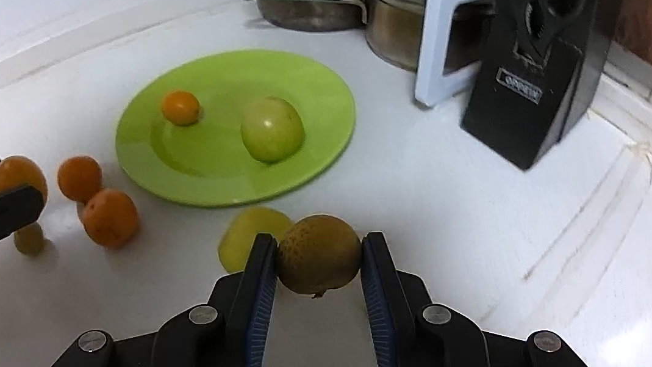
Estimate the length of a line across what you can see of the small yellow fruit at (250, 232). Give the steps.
True size ≈ 4.4 cm
Opposite edges: (219, 259), (277, 211)
Apparent size = √((277 - 219)² + (259 - 211)²) = 75 px
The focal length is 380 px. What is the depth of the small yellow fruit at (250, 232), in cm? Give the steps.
Distance from the camera = focal length · true size / apparent size = 380 · 4.4 / 75 = 22.3 cm
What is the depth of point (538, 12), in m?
0.224
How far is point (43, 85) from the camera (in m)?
0.417
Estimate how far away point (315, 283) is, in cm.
10.8
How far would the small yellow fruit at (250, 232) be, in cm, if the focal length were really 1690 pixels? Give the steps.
Distance from the camera = focal length · true size / apparent size = 1690 · 4.4 / 75 = 99.1 cm
